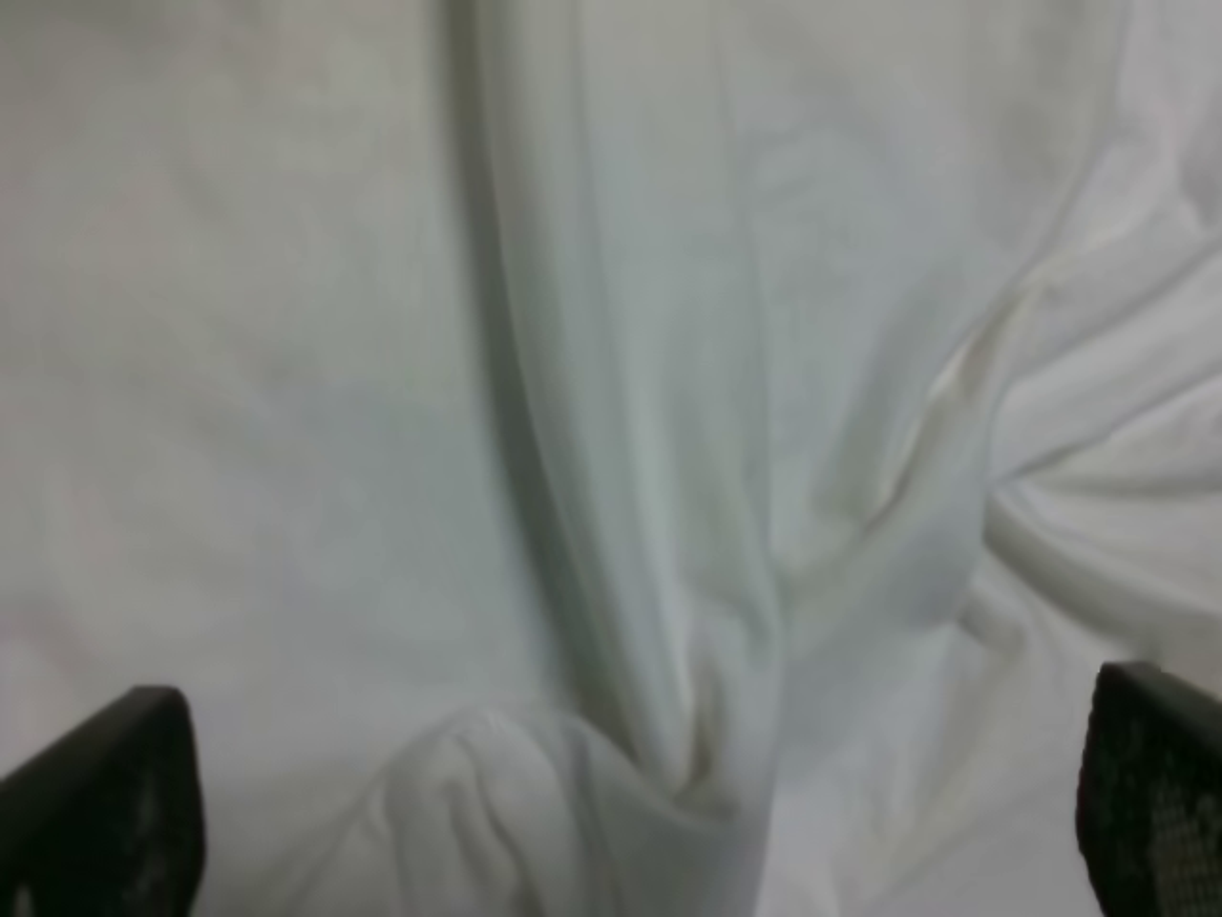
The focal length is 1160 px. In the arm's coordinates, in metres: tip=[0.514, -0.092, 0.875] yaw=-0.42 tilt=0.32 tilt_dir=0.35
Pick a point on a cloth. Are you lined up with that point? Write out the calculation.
Cloth: at (631, 440)
Going straight down, the gripper lands at: (460, 496)
Gap right in the image: about 0.032 m
Gap up in the image: about 0.013 m
Image right, in the arm's axes = (cos(yaw), sin(yaw)) = (cos(-0.42), sin(-0.42)) = (0.913, -0.408)
Image up, in the arm's axes = (-sin(yaw), cos(yaw)) = (0.408, 0.913)
Move = gap right * image right + gap up * image up = 0.032 * (0.913, -0.408) + 0.013 * (0.408, 0.913) = (0.035, -0.001) m
Target = tip + move = (0.514, -0.092) + (0.035, -0.001) = (0.549, -0.093) m
Distance to move = sqrt(0.035^2 + (-0.001)^2) = 0.035 m
Lined up (within 0.02 m)? 0.035 >= 0.02, so no
